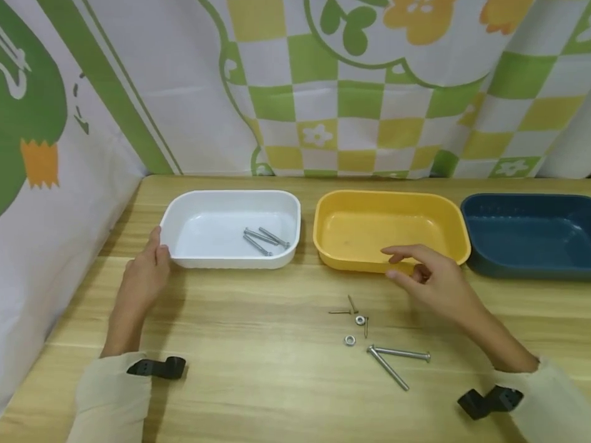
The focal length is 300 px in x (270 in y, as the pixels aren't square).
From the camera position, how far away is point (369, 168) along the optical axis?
615mm

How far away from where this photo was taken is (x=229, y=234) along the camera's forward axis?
0.582 meters

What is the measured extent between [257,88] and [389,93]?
20.8 centimetres

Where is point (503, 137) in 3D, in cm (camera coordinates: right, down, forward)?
(37.5, -16.8, 54.0)

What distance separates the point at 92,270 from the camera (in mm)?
566

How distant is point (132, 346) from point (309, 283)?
26.9 cm

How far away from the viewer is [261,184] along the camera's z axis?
0.685 meters

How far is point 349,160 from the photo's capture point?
1.968 ft

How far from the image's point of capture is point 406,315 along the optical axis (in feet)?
1.529

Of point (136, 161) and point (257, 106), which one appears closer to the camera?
point (257, 106)

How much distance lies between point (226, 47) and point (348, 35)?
17.5 cm

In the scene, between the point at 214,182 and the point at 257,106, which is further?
the point at 214,182

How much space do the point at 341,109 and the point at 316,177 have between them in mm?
202

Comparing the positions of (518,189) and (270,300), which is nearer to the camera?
(270,300)

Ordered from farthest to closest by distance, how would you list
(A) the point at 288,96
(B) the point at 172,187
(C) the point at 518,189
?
(B) the point at 172,187 > (C) the point at 518,189 > (A) the point at 288,96

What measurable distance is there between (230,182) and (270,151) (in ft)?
0.454

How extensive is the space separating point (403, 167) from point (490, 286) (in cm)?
28.5

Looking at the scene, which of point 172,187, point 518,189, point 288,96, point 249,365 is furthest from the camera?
point 172,187

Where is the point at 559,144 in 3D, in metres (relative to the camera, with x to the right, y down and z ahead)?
(0.483, -0.155, 0.545)

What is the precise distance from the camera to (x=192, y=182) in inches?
27.83

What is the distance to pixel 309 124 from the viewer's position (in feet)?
1.745

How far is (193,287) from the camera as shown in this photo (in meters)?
0.522

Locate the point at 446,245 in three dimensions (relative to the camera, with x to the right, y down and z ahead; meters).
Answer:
(0.263, 0.045, 0.522)
